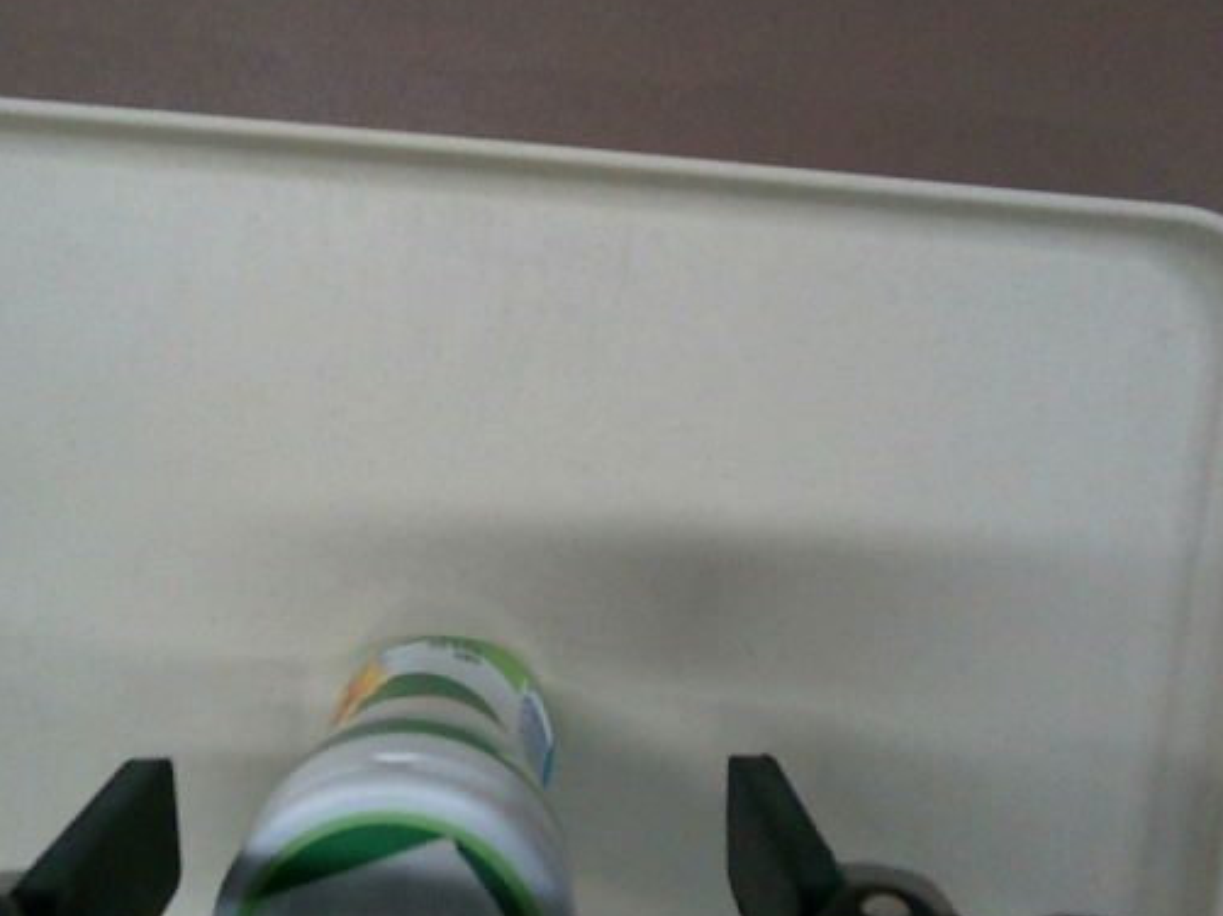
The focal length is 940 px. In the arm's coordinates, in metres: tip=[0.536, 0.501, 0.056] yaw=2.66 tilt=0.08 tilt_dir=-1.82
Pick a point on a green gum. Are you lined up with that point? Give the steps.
Green gum: pixel (403, 902)
Going straight down, the gripper lands at: (456, 764)
Error right in the image ~ -0.007 m
Error up in the image ~ -0.013 m
Image right, in the arm's axes = (cos(yaw), sin(yaw)) = (cos(2.66), sin(2.66)) = (-0.886, 0.463)
Image up, in the arm's axes = (-sin(yaw), cos(yaw)) = (-0.463, -0.886)
Move = error right * image right + error up * image up = -0.007 * (-0.886, 0.463) + (-0.013) * (-0.463, -0.886) = (0.012, 0.008) m
New position = tip + move = (0.536, 0.501) + (0.012, 0.008) = (0.548, 0.509) m
Distance to move = sqrt(0.012**2 + 0.008**2) = 0.014 m
Lined up (within 0.02 m)? 0.014 < 0.02, so yes
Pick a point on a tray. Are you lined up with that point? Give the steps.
Tray: pixel (749, 468)
Going straight down, the gripper lands at: (456, 764)
Error right in the image ~ 0.063 m
Error up in the image ~ 0.043 m
Image right, in the arm's axes = (cos(yaw), sin(yaw)) = (cos(2.66), sin(2.66)) = (-0.886, 0.463)
Image up, in the arm's axes = (-sin(yaw), cos(yaw)) = (-0.463, -0.886)
Move = error right * image right + error up * image up = 0.063 * (-0.886, 0.463) + 0.043 * (-0.463, -0.886) = (-0.076, -0.009) m
New position = tip + move = (0.536, 0.501) + (-0.076, -0.009) = (0.460, 0.492) m
Distance to move = sqrt((-0.076)**2 + (-0.009)**2) = 0.077 m
Lined up (within 0.02 m)? 0.077 >= 0.02, so no
